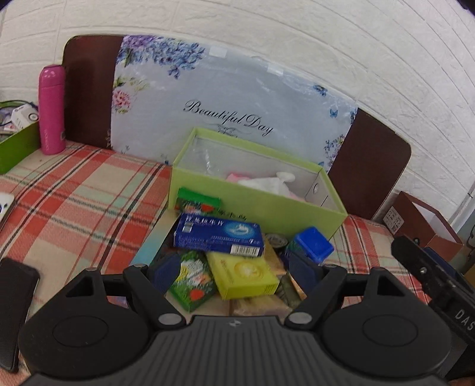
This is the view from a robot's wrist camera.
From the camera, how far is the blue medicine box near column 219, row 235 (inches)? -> Depth: 10.5 in.
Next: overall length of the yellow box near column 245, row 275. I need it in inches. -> My estimate is 3.1 in.
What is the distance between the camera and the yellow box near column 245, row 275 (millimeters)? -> It's 243 mm away.
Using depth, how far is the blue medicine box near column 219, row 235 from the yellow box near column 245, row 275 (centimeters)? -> About 5.8 cm apart.
